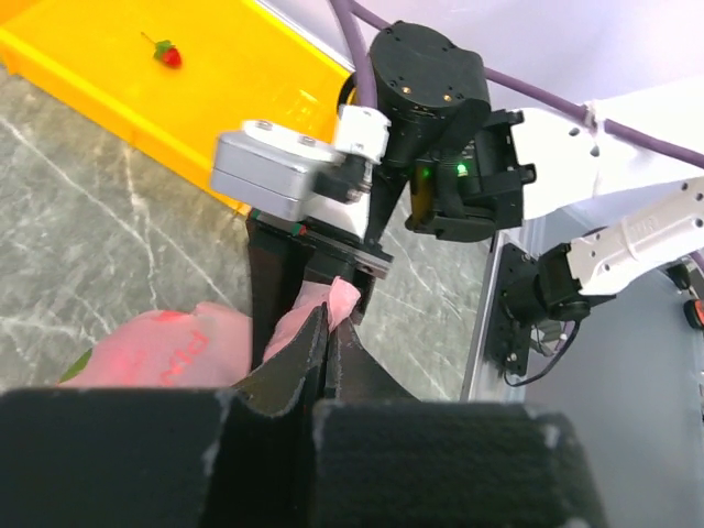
Input: Which sits further from the lens, point (540,235) or point (243,353)?
Output: point (540,235)
Input: Say how far point (44,164) is from point (526,32). Report lengths in centimeters.
Output: around 61.3 cm
Input: Where along the depth axis is point (526,32), counting from the camera (centimeters)?
Output: around 59.3 cm
Input: How far away does point (327,89) sit from the point where this was shot (centimeters)?
Output: around 57.3 cm
